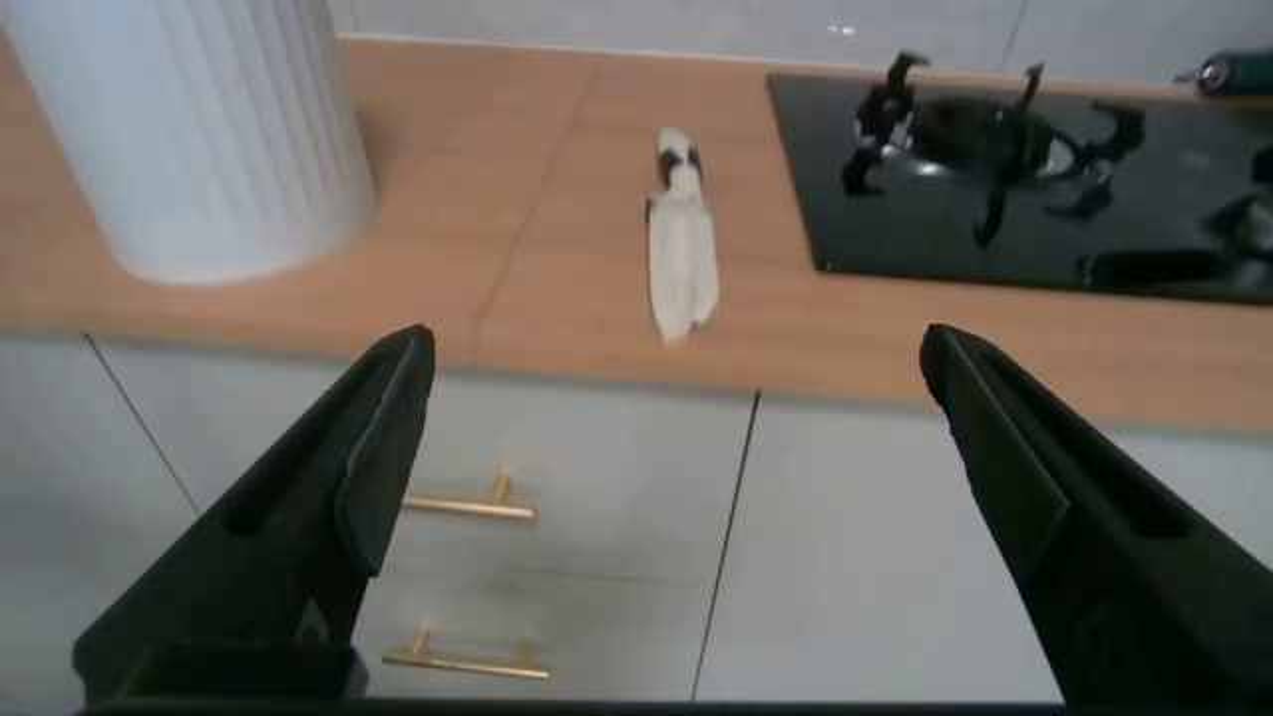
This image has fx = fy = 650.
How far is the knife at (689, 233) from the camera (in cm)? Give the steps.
Actual span ~ 4.3 cm
Opposite edges: (648, 235), (713, 232)
Apparent span = sqrt((713 - 648)**2 + (235 - 232)**2) = 65 px
Distance = focal length * actual span / apparent span = 650 * 4.3 / 65 = 43.0 cm
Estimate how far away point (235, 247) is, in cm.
36.4
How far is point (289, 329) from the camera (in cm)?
35.0
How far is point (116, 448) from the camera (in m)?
0.452
